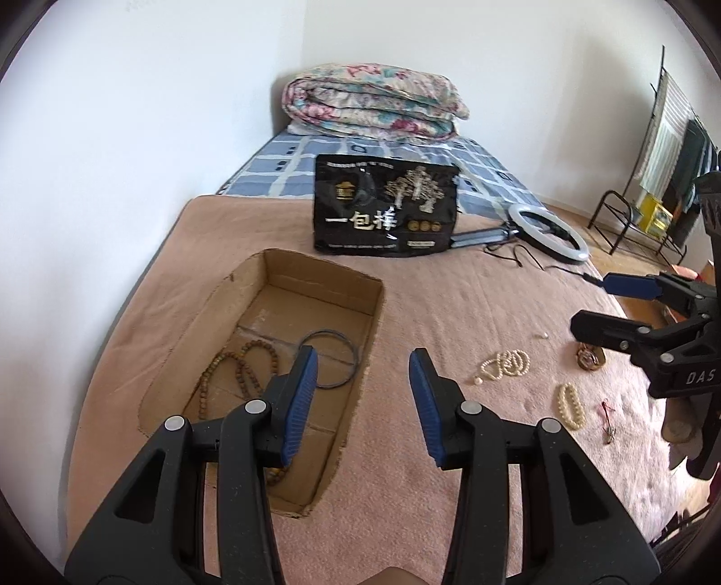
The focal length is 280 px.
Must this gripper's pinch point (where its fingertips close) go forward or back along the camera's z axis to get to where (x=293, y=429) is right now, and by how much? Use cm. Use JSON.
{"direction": "back", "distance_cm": 5.5}

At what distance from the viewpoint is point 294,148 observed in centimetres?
87.2

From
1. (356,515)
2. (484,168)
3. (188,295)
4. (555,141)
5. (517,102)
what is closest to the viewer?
(356,515)

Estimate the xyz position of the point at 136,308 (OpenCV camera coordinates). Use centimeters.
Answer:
(-32.5, 3.7, 30.5)

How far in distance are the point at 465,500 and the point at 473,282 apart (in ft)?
1.391

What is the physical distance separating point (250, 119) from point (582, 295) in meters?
1.027

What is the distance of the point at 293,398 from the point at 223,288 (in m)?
0.245

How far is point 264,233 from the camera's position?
0.461 meters

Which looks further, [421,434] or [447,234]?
[447,234]

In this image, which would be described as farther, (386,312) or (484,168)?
(484,168)

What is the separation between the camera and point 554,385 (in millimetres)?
296

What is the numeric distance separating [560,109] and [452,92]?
3.561ft

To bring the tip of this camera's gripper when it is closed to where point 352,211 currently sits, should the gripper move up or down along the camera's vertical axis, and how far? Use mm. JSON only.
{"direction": "up", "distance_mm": 143}

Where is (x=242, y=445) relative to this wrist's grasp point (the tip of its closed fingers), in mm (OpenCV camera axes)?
(-31, 8, -71)

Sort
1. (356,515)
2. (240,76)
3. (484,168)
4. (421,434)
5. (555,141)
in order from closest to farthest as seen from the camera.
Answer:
(356,515)
(421,434)
(240,76)
(484,168)
(555,141)

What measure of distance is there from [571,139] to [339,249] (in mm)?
1971

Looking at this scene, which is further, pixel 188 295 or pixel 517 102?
pixel 517 102

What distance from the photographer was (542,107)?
3.990 ft

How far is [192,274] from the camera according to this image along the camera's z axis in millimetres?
372

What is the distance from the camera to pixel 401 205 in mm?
427

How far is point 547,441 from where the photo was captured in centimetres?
5.6

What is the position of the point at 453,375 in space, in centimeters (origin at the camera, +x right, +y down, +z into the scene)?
(10.9, 10.9, 30.6)

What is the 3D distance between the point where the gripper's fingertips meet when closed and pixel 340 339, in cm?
19.5

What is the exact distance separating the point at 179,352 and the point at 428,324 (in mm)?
300

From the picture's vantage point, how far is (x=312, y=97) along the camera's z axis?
2.965ft

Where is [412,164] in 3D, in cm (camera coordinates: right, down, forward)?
(7.8, -18.1, 39.2)

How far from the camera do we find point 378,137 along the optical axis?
1022 mm
